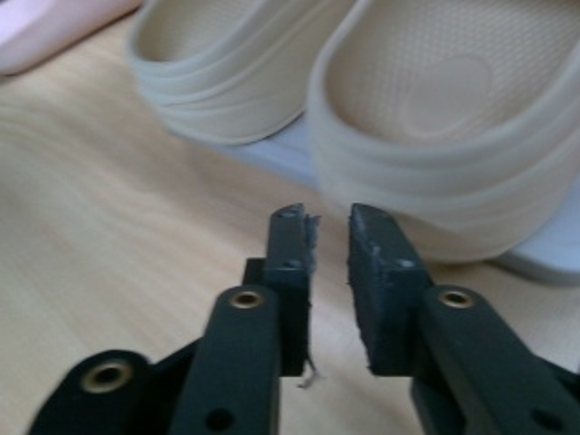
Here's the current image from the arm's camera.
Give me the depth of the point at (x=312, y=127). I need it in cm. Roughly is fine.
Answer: 12 cm from the camera.
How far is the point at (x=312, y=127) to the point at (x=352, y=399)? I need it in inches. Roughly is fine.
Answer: Somewhere around 4 in.
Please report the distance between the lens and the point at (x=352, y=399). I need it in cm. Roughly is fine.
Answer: 13 cm or so.
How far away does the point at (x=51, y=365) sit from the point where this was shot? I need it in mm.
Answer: Somewhere near 177 mm.
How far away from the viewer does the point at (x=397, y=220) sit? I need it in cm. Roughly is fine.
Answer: 11 cm or so.
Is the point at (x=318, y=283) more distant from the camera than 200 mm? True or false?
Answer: false
